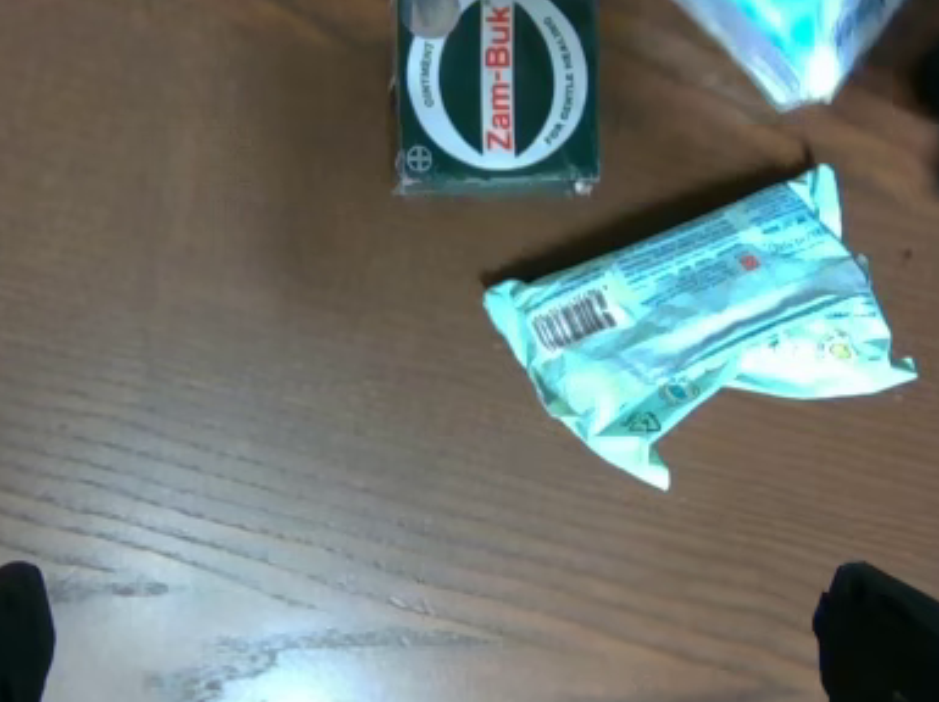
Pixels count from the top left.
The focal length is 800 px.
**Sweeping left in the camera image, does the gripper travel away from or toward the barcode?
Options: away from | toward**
away from

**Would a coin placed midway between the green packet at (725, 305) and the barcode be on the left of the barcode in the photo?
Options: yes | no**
no

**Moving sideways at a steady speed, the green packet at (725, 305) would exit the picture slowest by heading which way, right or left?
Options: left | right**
left

